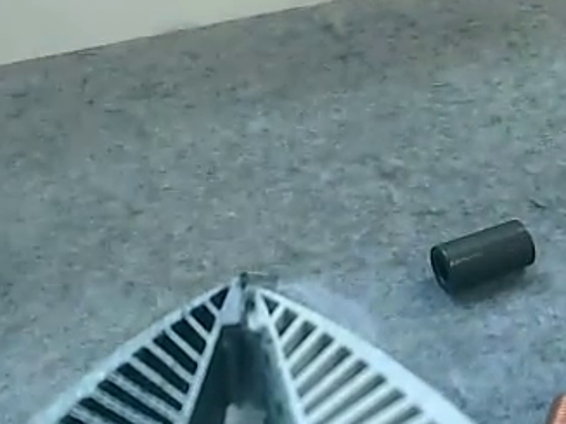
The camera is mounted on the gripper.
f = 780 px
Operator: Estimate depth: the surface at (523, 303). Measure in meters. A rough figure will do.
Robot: Somewhere near 0.28 m.
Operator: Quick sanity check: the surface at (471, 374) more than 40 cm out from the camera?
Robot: Nope
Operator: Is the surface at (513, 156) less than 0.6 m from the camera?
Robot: Yep
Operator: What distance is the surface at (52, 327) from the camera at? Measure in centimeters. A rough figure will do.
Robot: Roughly 30 cm.
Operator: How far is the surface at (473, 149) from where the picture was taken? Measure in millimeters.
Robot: Its depth is about 350 mm.
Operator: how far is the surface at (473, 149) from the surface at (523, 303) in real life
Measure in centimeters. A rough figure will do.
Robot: About 9 cm, straight-line.
